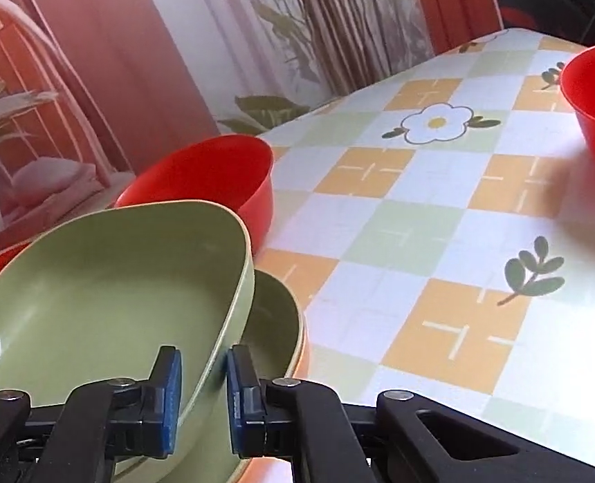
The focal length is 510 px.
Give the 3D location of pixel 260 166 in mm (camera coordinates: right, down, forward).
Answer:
(-24, -49, 337)

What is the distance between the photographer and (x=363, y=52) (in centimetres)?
60.0

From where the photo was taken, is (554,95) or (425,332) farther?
(554,95)

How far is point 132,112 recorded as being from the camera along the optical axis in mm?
564

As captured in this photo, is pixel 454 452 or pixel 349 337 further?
pixel 349 337

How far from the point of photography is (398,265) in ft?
0.94

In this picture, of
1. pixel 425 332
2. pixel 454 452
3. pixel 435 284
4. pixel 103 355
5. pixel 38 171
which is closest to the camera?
pixel 454 452

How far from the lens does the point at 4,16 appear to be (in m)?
0.44

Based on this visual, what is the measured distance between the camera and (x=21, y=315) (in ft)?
0.71

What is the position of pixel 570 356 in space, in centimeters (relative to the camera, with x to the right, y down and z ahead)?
(12.5, 5.0, 20.5)

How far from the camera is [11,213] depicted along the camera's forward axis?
567 millimetres

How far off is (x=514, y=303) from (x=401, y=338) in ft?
0.20

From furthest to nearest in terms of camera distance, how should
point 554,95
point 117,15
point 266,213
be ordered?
point 117,15
point 554,95
point 266,213

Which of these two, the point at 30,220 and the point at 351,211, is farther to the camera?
the point at 30,220

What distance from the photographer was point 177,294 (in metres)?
0.20

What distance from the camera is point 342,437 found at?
3.07 inches

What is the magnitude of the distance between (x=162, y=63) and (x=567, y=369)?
50.4cm

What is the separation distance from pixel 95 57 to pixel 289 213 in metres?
0.32

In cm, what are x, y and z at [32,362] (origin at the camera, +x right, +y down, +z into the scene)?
(-11.2, 5.3, 19.7)

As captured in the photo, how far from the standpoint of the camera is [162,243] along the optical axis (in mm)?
213

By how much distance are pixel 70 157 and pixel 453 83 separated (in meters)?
0.43

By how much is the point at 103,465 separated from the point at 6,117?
560 mm

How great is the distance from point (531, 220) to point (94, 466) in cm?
26.9
